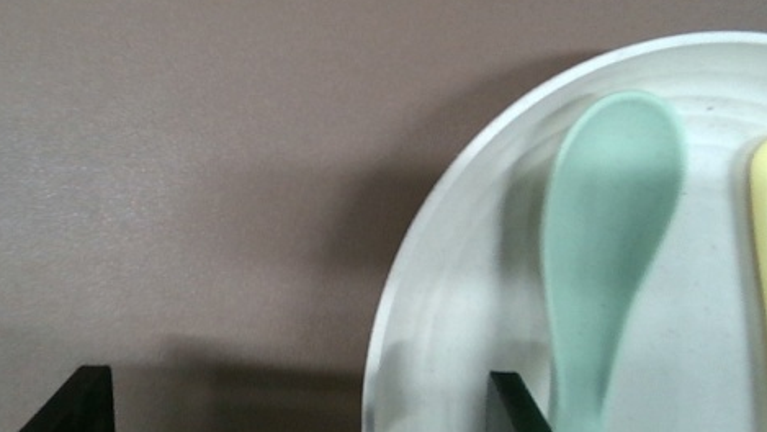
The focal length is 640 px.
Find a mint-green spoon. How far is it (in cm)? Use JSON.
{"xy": [617, 177], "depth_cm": 17.9}
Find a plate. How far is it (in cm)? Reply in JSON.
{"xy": [692, 426], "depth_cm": 18.5}
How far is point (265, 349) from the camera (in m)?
0.184
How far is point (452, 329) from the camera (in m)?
0.182
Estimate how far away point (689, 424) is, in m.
0.185
